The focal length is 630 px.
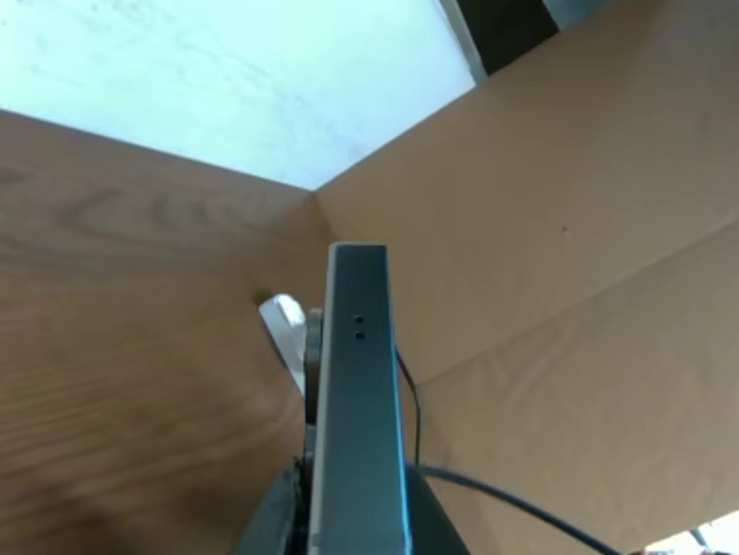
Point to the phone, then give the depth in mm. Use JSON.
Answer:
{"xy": [362, 372], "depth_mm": 89}

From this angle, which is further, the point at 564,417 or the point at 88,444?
the point at 564,417

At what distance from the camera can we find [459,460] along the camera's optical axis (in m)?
1.104

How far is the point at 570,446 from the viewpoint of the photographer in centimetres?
104.8

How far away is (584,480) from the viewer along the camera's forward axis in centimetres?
103.7

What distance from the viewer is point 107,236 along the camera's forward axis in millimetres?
580

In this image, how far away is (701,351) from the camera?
3.238 ft

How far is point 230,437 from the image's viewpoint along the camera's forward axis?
58.8 cm

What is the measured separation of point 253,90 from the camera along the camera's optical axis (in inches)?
28.98

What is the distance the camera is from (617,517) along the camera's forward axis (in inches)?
40.06

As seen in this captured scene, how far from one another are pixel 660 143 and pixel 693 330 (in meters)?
0.302

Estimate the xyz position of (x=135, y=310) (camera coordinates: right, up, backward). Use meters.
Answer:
(-0.208, -0.029, -0.559)

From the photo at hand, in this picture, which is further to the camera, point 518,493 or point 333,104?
point 518,493

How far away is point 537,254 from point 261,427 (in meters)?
0.617

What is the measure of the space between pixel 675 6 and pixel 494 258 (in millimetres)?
493

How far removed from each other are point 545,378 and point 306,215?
50.1 cm

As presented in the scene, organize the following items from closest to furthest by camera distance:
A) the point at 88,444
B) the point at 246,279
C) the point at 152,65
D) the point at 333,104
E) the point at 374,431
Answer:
1. the point at 374,431
2. the point at 88,444
3. the point at 152,65
4. the point at 246,279
5. the point at 333,104

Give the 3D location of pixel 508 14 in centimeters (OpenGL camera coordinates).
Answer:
(23.6, 44.6, -106.9)
